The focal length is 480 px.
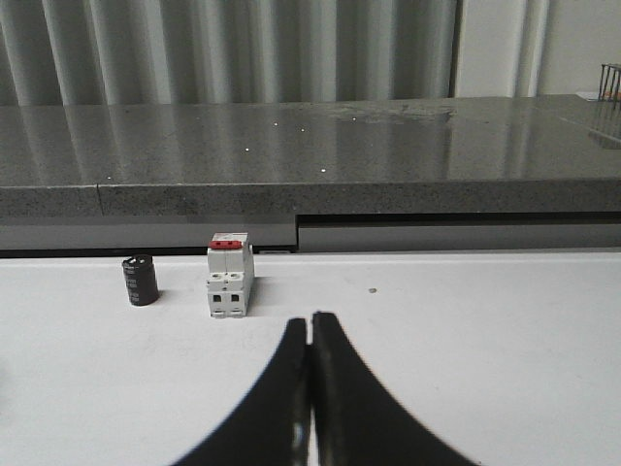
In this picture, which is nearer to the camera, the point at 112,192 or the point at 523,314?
the point at 523,314

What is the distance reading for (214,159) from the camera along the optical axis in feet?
2.13

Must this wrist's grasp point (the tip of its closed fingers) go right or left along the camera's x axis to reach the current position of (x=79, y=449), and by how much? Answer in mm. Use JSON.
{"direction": "left", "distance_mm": 161}

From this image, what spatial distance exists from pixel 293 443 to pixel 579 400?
1.245 feet

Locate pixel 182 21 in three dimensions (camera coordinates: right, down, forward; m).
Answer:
(-0.264, -0.423, 1.020)

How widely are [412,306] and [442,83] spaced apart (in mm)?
713

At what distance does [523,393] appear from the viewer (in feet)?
1.22

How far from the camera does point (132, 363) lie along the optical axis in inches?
16.45

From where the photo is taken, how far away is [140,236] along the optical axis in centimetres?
59.3

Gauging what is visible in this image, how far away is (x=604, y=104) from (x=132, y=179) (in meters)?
0.92

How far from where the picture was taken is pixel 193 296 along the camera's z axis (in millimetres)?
516

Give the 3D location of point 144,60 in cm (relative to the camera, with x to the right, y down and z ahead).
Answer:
(-35.9, -35.4, 105.7)

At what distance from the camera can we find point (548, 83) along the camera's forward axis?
1.08 metres

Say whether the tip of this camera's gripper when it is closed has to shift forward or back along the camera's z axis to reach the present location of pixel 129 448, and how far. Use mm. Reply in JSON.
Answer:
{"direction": "forward", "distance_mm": 217}

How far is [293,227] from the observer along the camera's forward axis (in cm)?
58.9

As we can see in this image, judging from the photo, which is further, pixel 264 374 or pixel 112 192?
pixel 112 192

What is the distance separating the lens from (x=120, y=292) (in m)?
0.53

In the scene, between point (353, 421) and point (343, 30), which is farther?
point (343, 30)

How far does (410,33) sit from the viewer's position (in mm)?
1005

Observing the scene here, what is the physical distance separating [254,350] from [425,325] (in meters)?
0.16

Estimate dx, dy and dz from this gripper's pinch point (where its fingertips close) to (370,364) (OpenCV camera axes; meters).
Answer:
(0.050, 0.089, 0.288)

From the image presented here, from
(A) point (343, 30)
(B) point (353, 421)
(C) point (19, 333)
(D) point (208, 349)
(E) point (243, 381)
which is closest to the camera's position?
(B) point (353, 421)

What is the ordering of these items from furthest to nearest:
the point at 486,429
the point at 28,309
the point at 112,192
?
1. the point at 112,192
2. the point at 28,309
3. the point at 486,429

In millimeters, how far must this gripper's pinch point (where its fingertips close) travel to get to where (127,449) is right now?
281

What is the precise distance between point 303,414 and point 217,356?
368 mm

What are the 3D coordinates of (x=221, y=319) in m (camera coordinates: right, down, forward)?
(-0.085, 0.097, 0.474)
